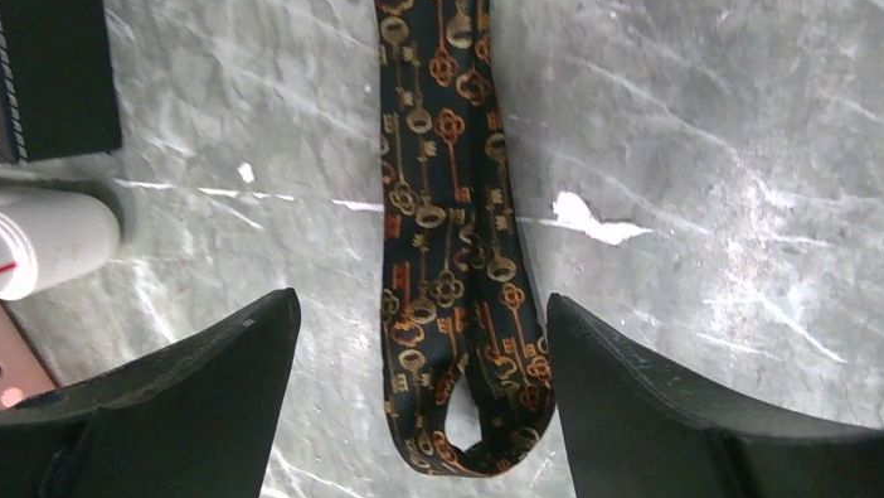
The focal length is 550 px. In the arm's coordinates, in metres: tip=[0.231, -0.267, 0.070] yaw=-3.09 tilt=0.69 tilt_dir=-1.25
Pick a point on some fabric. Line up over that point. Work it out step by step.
Fabric: at (461, 327)
Where the gripper would land: (451, 267)
Gap right in the image ≈ 0.004 m
Gap up in the image ≈ -0.021 m
Image right, in the arm's axes = (cos(yaw), sin(yaw)) = (cos(-3.09), sin(-3.09)) = (-0.999, -0.052)
Image up, in the arm's axes = (-sin(yaw), cos(yaw)) = (0.052, -0.999)
Move = gap right * image right + gap up * image up = 0.004 * (-0.999, -0.052) + (-0.021) * (0.052, -0.999) = (-0.005, 0.021) m
Target = tip + move = (0.231, -0.267) + (-0.005, 0.021) = (0.226, -0.246) m
Distance to move = sqrt((-0.005)^2 + 0.021^2) = 0.022 m
Already lined up (within 0.02 m)? 0.022 >= 0.02, so no
